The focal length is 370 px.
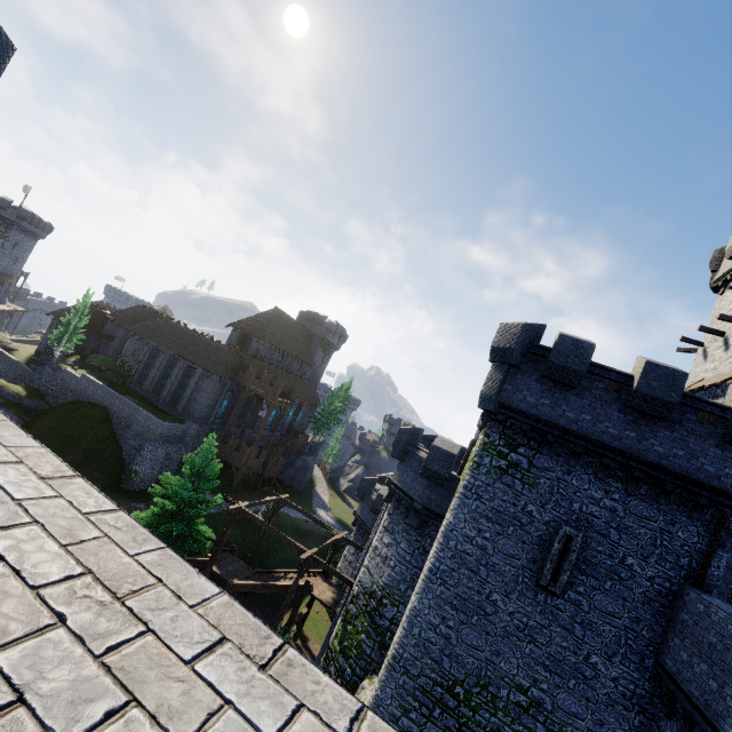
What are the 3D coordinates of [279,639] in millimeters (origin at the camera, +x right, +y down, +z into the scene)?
(-364, 1156, 1544)

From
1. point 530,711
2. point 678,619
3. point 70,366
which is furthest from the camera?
point 70,366

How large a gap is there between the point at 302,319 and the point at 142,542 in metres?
66.3

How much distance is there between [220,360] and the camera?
41594mm

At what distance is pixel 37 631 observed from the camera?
113 cm

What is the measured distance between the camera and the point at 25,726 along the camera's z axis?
89 cm

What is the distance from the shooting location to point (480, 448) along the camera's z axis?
15.4 metres

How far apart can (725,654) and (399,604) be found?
1286 cm

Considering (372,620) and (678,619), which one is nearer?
(678,619)

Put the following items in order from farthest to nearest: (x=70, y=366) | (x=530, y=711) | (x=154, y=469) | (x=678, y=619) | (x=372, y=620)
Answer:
(x=70, y=366), (x=154, y=469), (x=372, y=620), (x=530, y=711), (x=678, y=619)

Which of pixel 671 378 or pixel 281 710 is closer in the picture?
pixel 281 710

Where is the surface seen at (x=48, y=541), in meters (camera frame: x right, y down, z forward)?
(-1.30, 0.72, 1.50)

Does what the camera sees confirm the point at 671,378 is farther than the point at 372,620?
No

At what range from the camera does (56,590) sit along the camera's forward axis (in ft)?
4.25

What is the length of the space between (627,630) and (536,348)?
1033 centimetres

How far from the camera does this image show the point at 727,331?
22.8 meters

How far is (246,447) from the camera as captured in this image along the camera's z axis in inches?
1563

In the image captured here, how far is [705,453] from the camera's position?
1265cm

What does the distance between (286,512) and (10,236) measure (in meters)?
65.6

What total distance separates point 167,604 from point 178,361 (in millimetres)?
46123

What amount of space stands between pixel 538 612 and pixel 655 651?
3.62 meters

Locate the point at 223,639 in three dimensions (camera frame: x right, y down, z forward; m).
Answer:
(-0.55, 1.06, 1.41)

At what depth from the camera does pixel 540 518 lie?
14078 millimetres
